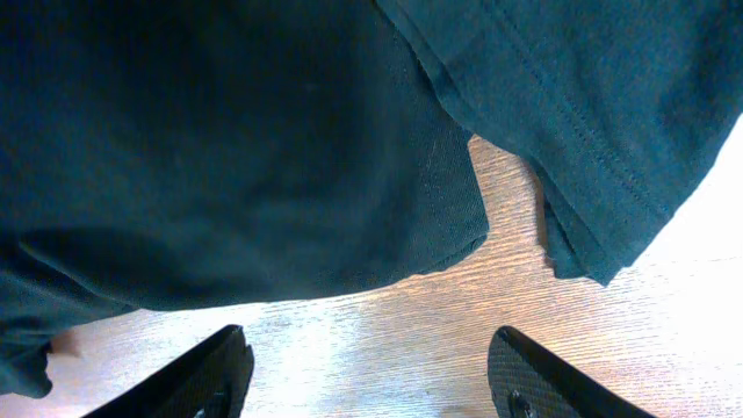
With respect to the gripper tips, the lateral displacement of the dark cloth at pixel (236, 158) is 6.6 cm left.
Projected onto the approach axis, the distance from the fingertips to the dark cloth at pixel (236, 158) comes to 10.8 cm.
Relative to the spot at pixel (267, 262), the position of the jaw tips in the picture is lower.
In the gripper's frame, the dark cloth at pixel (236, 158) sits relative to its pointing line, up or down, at 1.6 cm up.
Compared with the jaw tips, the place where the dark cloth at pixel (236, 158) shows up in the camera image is higher.
